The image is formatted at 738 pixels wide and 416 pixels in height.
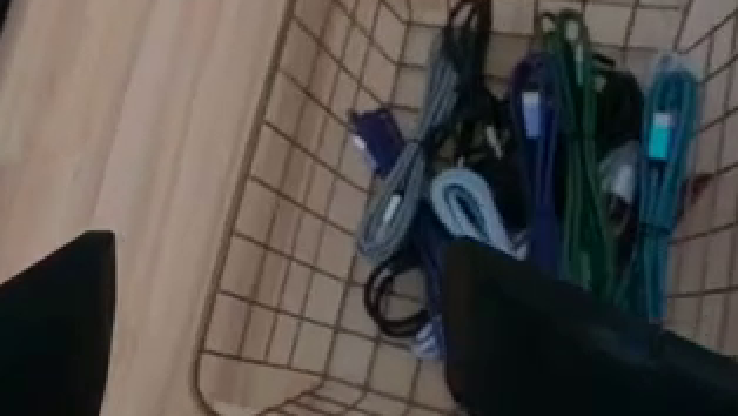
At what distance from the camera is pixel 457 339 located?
0.106m

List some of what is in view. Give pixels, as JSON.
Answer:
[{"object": "USB-C Cables", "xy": [522, 175]}, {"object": "gold wire basket", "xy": [276, 219]}]

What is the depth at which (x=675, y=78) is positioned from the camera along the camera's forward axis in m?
0.428

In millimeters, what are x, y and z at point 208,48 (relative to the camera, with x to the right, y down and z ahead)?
(-114, -113, 524)

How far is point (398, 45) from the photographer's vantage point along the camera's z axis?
50.0cm

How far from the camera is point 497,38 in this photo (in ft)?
1.604

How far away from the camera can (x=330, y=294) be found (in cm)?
47.0

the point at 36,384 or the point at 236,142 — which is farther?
the point at 236,142

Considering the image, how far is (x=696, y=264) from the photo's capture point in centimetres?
44.1

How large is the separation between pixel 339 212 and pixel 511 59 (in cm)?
14.0

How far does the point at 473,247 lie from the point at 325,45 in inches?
16.26

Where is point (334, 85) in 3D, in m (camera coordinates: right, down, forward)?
(-0.023, -0.080, 0.502)

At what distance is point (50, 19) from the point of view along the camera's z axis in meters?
0.555

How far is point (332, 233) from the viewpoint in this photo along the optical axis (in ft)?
1.569

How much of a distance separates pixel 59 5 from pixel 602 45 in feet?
1.280

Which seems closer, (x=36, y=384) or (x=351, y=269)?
(x=36, y=384)

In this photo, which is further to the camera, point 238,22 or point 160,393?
point 238,22

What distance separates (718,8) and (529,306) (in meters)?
0.440
